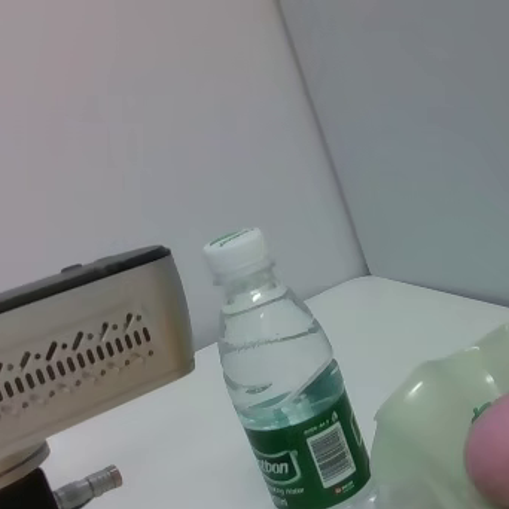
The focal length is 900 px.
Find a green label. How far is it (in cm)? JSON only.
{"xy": [314, 462], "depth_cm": 47.2}
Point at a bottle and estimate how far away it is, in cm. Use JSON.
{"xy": [282, 372], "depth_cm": 45.8}
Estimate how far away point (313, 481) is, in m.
0.48
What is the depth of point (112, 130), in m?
0.81
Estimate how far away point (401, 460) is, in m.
0.48
